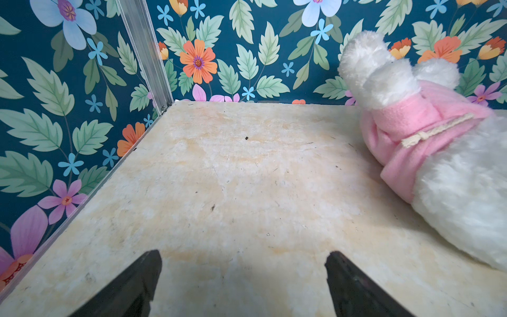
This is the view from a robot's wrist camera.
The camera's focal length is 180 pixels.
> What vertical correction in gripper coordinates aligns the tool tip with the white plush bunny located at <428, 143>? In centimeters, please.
up: 2.3 centimeters
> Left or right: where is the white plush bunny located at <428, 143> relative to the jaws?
right
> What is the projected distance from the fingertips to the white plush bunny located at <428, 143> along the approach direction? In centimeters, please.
9.9 centimeters
